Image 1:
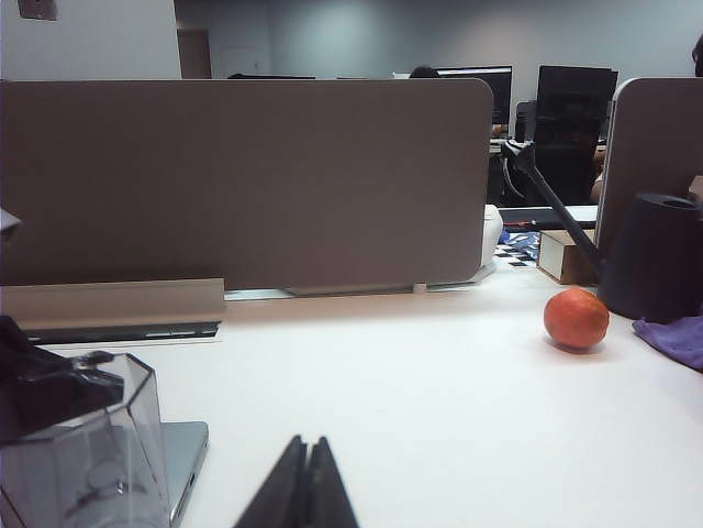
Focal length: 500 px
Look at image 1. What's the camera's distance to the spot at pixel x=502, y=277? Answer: 36.4 in.
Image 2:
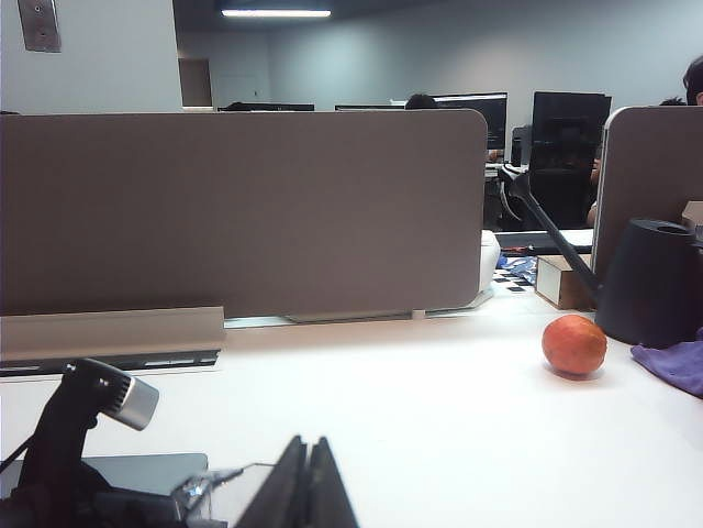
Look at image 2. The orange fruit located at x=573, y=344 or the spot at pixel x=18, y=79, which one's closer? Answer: The orange fruit located at x=573, y=344.
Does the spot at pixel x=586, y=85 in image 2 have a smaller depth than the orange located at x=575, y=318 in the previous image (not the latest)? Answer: No.
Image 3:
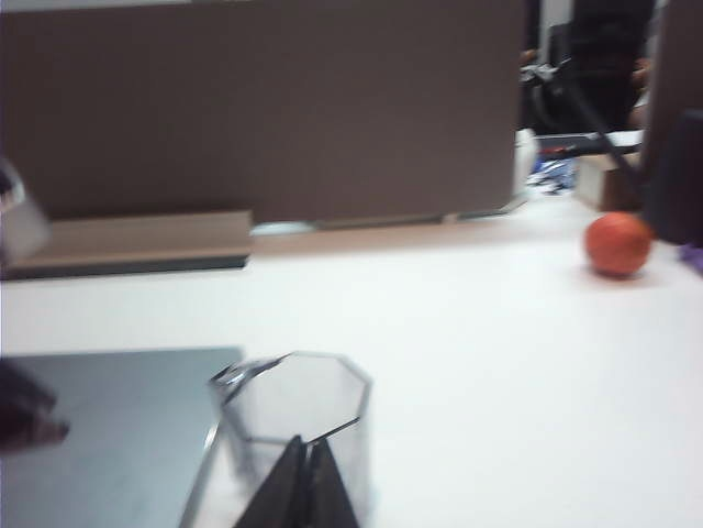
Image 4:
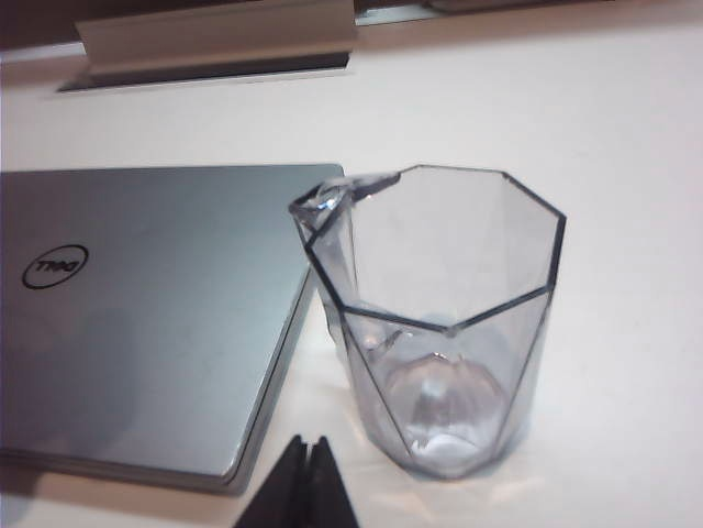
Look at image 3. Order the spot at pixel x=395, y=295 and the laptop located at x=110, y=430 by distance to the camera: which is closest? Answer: The laptop located at x=110, y=430.
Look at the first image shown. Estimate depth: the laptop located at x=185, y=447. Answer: 17.0 in.
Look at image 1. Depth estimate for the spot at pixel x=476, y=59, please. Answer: 188.7 in.
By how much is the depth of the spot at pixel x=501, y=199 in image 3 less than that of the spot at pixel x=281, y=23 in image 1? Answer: 164.1 in.
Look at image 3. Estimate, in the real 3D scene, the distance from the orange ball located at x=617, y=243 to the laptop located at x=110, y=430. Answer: 21.9 in.
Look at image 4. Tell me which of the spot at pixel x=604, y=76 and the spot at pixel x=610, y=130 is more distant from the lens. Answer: The spot at pixel x=604, y=76.
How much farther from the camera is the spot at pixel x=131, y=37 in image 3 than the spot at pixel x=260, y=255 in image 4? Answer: 15.0 in.
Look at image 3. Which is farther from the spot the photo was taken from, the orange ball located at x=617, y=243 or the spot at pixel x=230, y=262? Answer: The spot at pixel x=230, y=262.
